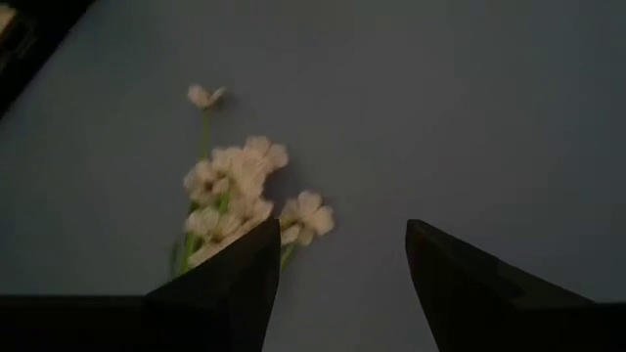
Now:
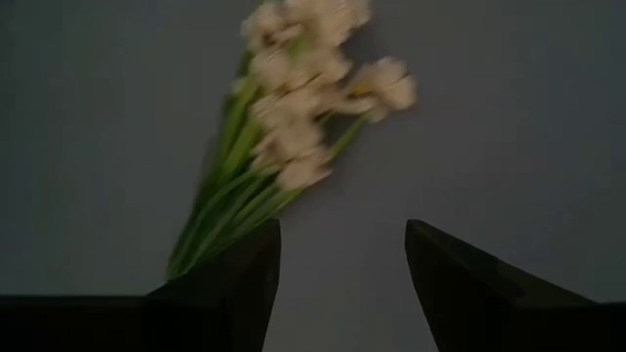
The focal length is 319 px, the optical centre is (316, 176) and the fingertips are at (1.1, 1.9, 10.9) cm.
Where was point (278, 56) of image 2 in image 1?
[210, 209]
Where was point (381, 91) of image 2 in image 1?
[305, 220]
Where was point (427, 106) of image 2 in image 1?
[347, 225]
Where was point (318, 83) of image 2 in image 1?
[246, 226]
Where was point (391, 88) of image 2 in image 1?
[313, 216]
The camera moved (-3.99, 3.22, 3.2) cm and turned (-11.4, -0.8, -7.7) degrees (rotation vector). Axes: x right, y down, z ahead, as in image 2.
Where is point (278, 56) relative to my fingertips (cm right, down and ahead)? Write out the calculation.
Match in image 1: (210, 209)
Lens distortion: small
Without the rotation = (210, 209) rotated by (11.4, 0.8, 7.7) degrees = (215, 131)
Shift in y = 131 - 56 = 75 px
Pixels from centre = 131 - 176 = -45 px
Depth = (focal length · move down - pixels from centre · move ahead) / shift = (319 · 3.22 - (-45) · 3.2) / 75 = (1027.18 - (-144)) / 75 = 1171.18 / 75 = 15.6 cm
Right of the camera = (x - centre x) · depth / focal length = (278 - 316) · 15.6 / 319 = -1.9 cm
Down from the camera = (y - centre y) · depth / focal length = (56 - 176) · 15.6 / 319 = -5.9 cm
From the fingertips = (right, down, depth) - fingertips = (-1.9, -5.9, 15.6) - (1.1, 1.9, 10.9) = (-3.0, -7.8, 4.7) cm
Between the fingers? no
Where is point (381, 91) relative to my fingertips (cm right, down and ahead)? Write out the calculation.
Match in image 1: (305, 220)
Lens distortion: small
Without the rotation = (305, 220) rotated by (11.4, 0.8, 7.7) degrees = (308, 155)
Shift in x = 308 - 381 = -73 px
Pixels from centre = 308 - 316 = -8 px
Depth = (focal length · move right - pixels from centre · move ahead) / shift = (319 · (-3.99) - (-8) · 3.2) / (-73) = (-1272.81 - (-25.6)) / (-73) = -1247.21 / (-73) = 17.1 cm
Right of the camera = (x - centre x) · depth / focal length = (381 - 316) · 17.1 / 319 = 3.5 cm
Down from the camera = (y - centre y) · depth / focal length = (91 - 176) · 17.1 / 319 = -4.6 cm
From the fingertips = (right, down, depth) - fingertips = (3.5, -4.6, 17.1) - (1.1, 1.9, 10.9) = (2.4, -6.5, 6.2) cm
Between the fingers? no
